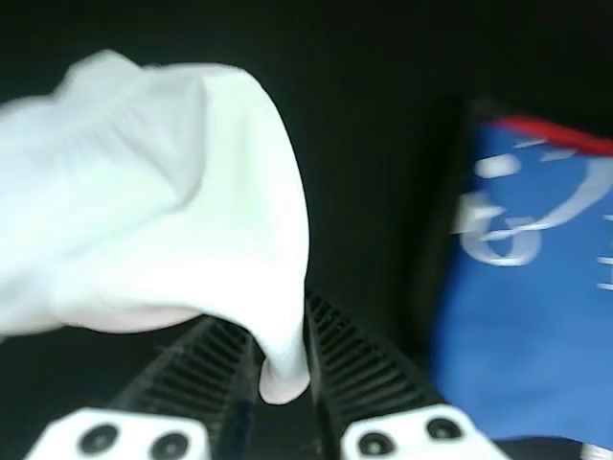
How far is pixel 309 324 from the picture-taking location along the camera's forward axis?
115mm

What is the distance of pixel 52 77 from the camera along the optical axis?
23.3 centimetres

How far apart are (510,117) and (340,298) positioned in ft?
0.462

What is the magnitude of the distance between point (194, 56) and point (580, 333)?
25.0 cm

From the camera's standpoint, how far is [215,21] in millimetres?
237

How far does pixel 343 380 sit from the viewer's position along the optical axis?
3.68 inches

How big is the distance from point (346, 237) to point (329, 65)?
98 mm

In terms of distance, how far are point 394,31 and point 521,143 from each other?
95 millimetres

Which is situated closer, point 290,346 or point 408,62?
point 290,346

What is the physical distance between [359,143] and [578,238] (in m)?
0.124

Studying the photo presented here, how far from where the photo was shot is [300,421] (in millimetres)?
263

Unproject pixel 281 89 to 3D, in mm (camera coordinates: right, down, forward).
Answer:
(-20, -80, 244)

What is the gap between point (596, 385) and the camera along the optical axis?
22.2 centimetres

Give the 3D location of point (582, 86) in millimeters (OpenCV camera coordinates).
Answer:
(158, -85, 257)

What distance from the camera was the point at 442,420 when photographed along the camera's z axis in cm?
8.0

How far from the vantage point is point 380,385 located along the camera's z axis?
91 mm

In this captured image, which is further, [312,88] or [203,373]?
[312,88]

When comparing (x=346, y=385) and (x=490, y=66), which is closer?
(x=346, y=385)

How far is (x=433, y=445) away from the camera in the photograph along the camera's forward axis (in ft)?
0.245

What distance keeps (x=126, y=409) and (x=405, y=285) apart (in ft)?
0.653

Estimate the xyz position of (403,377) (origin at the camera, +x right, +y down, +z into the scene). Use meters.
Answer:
(0.018, 0.031, 0.092)
